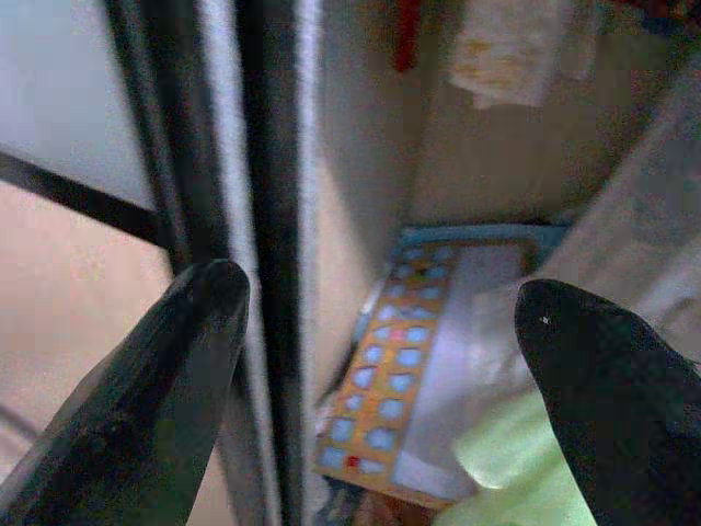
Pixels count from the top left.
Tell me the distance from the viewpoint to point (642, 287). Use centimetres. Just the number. 32.3
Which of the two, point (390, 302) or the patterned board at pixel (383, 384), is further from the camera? point (390, 302)
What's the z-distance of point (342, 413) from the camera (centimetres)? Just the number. 54.2
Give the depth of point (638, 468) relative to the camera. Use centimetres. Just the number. 6.3
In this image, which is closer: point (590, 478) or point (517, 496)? point (590, 478)
